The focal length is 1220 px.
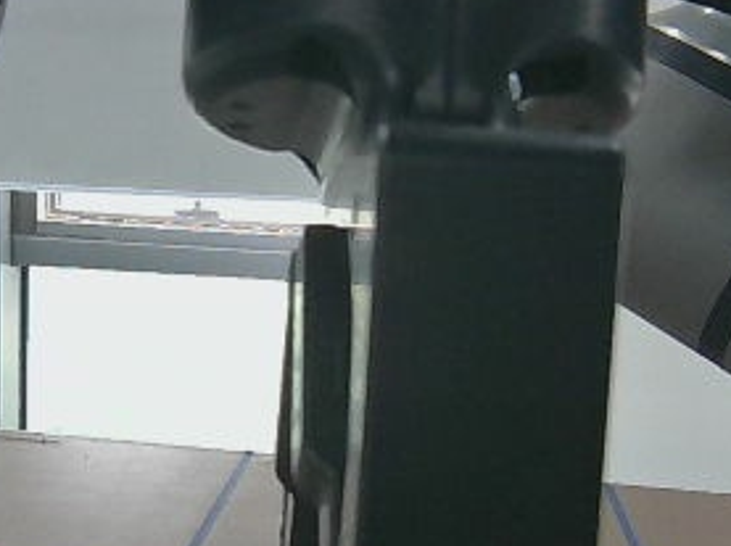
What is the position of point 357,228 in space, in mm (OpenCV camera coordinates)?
(-1, -6, 179)

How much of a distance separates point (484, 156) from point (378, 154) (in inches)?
0.52

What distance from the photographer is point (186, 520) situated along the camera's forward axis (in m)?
1.125

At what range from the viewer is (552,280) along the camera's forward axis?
15.5 centimetres

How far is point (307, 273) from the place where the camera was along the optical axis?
203 millimetres

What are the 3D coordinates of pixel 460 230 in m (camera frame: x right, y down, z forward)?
(0.012, -0.005, 0.154)

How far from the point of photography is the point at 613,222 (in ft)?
0.509

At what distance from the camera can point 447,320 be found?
0.505 feet

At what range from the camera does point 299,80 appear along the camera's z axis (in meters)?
0.192

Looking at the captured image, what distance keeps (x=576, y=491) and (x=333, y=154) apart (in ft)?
0.259

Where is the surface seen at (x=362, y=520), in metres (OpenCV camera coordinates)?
(0.000, 0.031, 0.153)

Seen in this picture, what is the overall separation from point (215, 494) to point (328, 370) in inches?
41.34

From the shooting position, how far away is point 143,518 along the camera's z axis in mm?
1123

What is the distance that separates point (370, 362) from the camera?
6.04 inches

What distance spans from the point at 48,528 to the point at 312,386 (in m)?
0.944

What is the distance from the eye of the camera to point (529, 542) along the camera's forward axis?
0.153m

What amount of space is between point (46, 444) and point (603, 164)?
1252 millimetres
